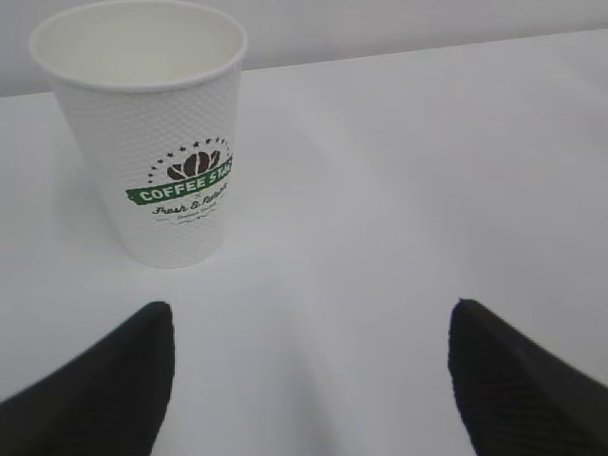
* **sensor-to-spot at (270,186) distance:** 0.312 m
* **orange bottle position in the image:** not in frame
* **pixel of the cup:** (153,133)
